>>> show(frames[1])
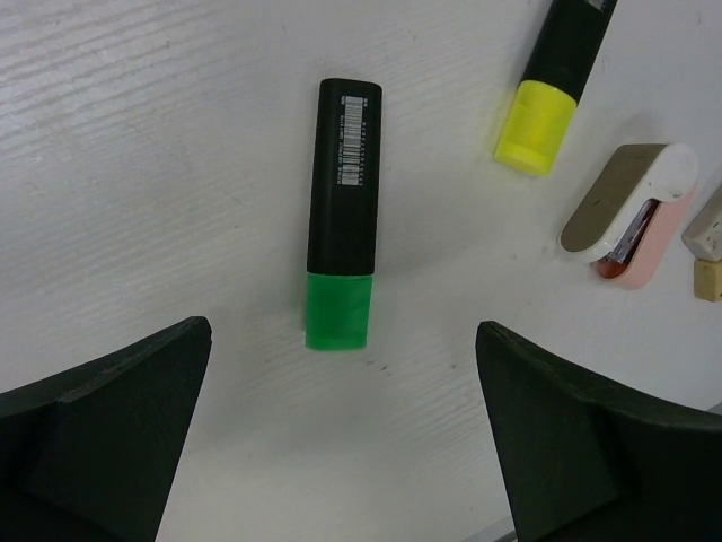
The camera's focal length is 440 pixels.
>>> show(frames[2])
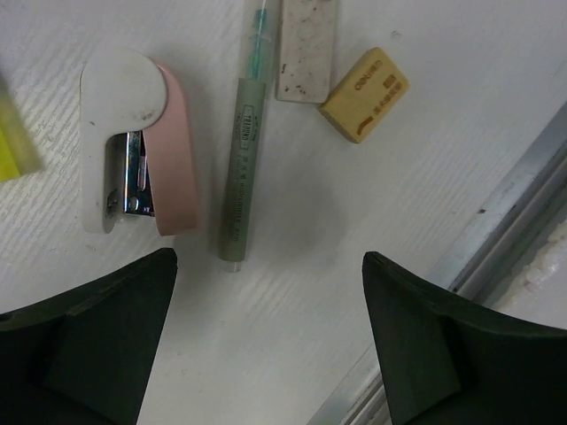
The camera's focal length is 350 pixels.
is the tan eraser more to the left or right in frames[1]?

right

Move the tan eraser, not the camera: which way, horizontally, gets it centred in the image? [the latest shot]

left

